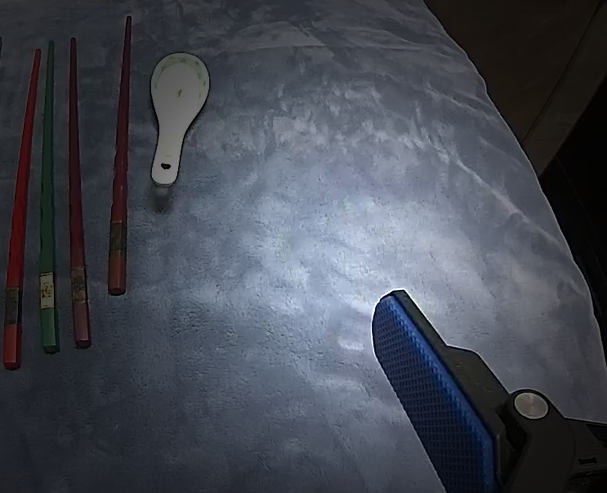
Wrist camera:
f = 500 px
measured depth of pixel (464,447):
3.2 inches.
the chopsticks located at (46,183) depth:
9.7 inches.
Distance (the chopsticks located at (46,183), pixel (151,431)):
5.7 inches.
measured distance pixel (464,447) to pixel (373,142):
10.3 inches.
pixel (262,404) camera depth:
8.5 inches.
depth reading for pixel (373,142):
12.7 inches.
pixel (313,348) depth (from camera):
9.3 inches.
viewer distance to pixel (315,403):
8.7 inches.
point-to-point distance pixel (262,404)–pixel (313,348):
1.4 inches.
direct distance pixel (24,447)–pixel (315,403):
4.9 inches.
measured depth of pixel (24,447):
6.9 inches.
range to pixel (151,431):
7.8 inches.
